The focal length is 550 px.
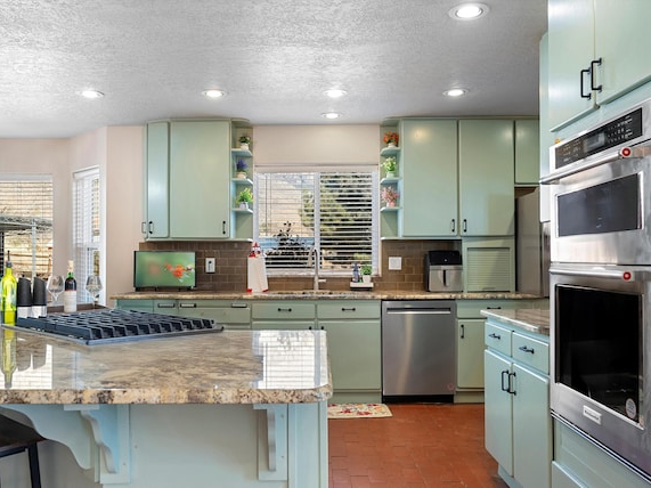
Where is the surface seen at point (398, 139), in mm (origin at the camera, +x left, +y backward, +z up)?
(-651, -4933, 932)

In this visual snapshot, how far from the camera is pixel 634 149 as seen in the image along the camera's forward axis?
1.53 m

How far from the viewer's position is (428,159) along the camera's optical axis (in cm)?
474

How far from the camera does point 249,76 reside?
367cm

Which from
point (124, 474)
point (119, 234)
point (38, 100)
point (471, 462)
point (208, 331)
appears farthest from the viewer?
point (119, 234)

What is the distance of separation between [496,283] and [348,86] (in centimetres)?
210

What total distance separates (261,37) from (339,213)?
2.43 meters

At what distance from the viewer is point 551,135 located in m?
2.57

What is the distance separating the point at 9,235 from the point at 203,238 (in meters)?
2.33

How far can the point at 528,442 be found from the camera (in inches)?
98.8

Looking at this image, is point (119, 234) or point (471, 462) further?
point (119, 234)

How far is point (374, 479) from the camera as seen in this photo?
297 centimetres

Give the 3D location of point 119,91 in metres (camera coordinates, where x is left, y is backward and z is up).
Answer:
(1.51, -3.98, 1.11)

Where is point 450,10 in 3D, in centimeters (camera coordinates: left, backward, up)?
(-61, -270, 114)

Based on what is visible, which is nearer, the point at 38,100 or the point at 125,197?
the point at 38,100

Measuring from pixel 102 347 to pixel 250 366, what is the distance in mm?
646

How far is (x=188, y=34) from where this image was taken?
296 centimetres

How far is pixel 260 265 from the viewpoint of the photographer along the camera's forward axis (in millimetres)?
4860

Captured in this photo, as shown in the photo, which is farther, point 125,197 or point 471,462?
point 125,197

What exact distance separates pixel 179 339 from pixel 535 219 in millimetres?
3182

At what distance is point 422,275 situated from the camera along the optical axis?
511cm

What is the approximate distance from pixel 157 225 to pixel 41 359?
10.7 feet

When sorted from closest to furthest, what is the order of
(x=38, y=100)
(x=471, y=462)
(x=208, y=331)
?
1. (x=208, y=331)
2. (x=471, y=462)
3. (x=38, y=100)
